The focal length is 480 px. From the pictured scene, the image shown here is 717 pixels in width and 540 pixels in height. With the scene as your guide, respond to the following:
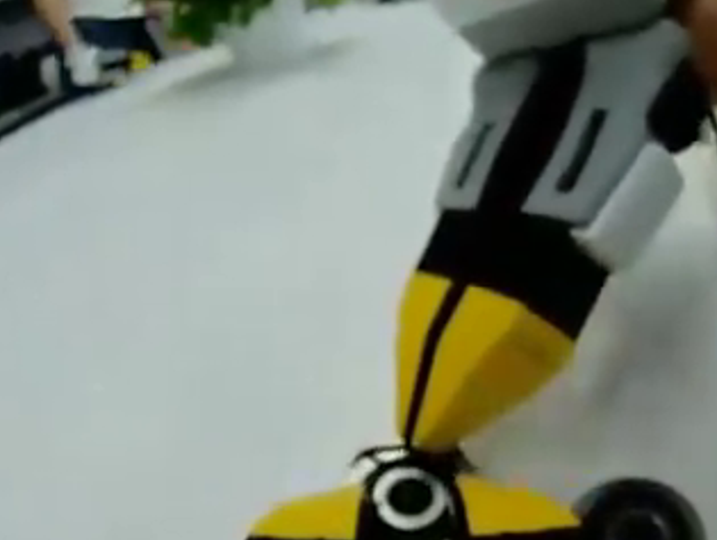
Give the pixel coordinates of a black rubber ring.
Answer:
(406, 459)

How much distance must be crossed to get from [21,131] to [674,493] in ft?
3.888

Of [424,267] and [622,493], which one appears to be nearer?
[622,493]

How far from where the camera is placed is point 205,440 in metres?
0.171

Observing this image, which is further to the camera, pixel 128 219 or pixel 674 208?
pixel 128 219

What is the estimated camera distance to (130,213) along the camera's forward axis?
355mm

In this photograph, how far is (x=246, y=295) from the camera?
243 millimetres

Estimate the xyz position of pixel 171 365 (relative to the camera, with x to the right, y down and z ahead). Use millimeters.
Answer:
(-86, 44, 208)

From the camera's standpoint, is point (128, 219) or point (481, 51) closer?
point (481, 51)

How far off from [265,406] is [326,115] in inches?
14.32

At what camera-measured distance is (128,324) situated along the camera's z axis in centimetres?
23.7

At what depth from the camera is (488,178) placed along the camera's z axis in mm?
141

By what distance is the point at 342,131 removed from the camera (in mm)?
427

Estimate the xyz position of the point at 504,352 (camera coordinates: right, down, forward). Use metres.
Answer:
(0.034, 0.019, 0.108)

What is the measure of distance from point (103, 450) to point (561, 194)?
0.190 m

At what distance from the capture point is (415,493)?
4.95 inches

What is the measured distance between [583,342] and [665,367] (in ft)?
0.120

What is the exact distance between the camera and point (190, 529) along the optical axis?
139mm
